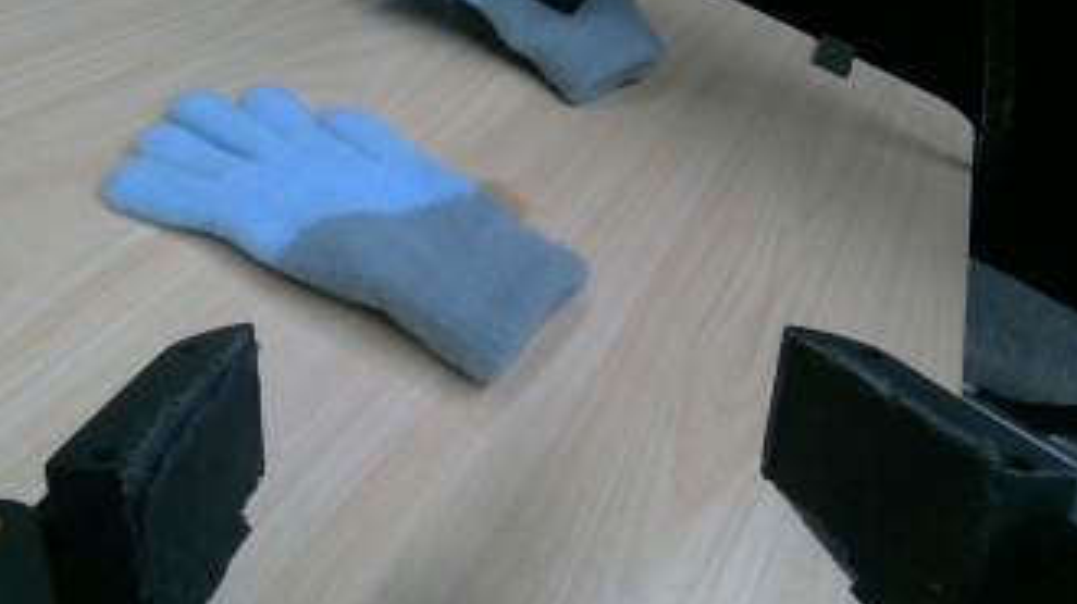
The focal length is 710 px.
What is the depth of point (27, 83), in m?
0.220
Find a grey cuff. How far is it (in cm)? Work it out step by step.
Pixel: (445, 266)
Edge pixels: (353, 216), (544, 322)
Span in pixels = √((544 - 353)² + (322 - 216)²) = 218 px
Actual span ≈ 5.9 cm
Depth = focal length · actual span / span in pixels = 710 · 5.9 / 218 = 19.2 cm
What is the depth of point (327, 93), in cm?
25.6
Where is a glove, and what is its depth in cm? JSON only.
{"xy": [308, 184], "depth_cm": 20.5}
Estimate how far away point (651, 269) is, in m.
0.233
